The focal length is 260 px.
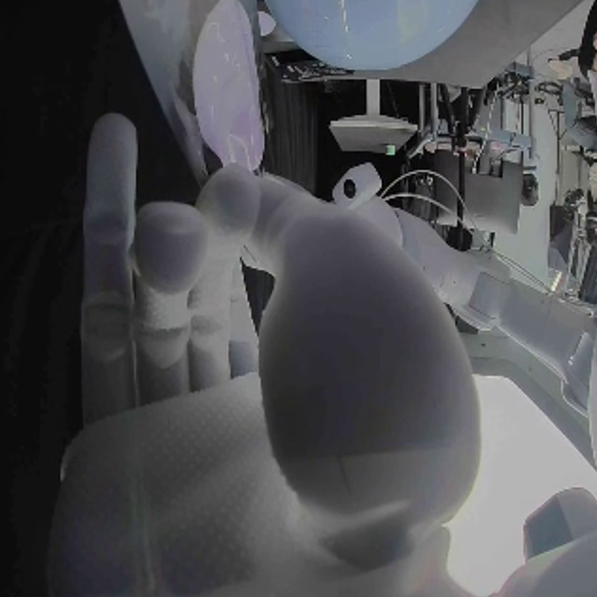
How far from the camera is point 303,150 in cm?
204.8

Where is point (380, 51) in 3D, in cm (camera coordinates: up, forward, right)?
(13.5, 13.8, 6.2)

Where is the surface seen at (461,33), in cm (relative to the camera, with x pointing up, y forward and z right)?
(37.3, 31.0, 31.9)

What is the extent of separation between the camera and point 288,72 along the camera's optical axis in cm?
55.8

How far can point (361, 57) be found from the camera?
0.485 ft

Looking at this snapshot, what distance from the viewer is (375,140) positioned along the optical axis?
1.760 meters

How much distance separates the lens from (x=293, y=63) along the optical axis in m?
0.498

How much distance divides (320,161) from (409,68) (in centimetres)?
220.9

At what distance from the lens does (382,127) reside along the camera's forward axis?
142.1 cm

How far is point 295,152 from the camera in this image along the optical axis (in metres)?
1.844

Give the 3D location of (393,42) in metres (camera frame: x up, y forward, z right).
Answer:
(0.133, 0.128, 0.069)

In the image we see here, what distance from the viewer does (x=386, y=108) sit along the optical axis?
2113 mm

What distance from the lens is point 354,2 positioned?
4.23 inches

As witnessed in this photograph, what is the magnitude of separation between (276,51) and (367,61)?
18.78 inches
